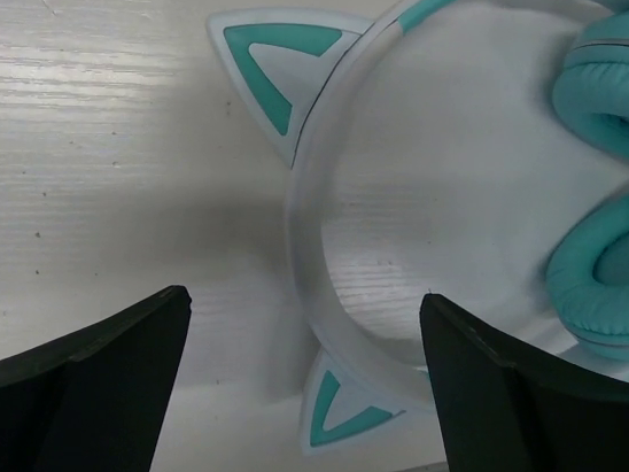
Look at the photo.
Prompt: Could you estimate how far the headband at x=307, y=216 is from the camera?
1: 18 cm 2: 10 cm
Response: 1

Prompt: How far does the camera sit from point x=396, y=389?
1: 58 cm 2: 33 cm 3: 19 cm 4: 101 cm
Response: 3

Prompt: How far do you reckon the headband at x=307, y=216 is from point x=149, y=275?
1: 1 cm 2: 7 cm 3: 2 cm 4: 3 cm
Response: 2

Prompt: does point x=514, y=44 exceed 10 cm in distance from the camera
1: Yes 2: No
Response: 1

